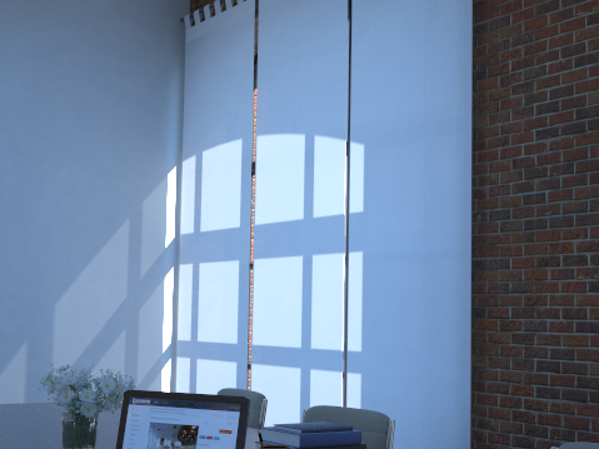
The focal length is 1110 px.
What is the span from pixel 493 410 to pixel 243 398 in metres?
3.47

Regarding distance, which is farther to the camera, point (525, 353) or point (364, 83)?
point (364, 83)

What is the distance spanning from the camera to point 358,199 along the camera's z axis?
698cm

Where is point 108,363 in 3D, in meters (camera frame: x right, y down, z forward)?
(-1.53, 1.11, 8.96)

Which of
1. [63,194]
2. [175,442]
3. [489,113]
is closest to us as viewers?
[175,442]

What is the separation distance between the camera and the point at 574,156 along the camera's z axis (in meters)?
5.47

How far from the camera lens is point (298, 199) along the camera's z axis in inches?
300

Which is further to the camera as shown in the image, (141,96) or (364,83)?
(141,96)

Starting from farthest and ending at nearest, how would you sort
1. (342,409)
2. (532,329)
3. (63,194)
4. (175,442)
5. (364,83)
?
(63,194) > (364,83) > (532,329) > (342,409) > (175,442)

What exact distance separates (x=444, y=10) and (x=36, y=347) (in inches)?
169

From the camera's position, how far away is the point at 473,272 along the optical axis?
20.0 feet

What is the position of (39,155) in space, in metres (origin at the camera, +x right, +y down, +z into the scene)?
(-2.03, -0.54, 8.77)

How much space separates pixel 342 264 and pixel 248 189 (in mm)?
1426

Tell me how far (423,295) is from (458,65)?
1.32 metres

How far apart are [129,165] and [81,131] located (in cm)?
48

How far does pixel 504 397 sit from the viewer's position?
581 centimetres

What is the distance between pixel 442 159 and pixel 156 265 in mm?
3637

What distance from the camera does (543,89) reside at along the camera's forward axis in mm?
5687

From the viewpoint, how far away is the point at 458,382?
6.03 m

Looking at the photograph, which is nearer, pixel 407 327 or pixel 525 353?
pixel 525 353

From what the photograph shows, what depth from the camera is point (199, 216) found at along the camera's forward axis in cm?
894

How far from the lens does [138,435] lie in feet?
9.22

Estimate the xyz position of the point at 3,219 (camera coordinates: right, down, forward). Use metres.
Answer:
(-2.27, -0.04, 8.60)
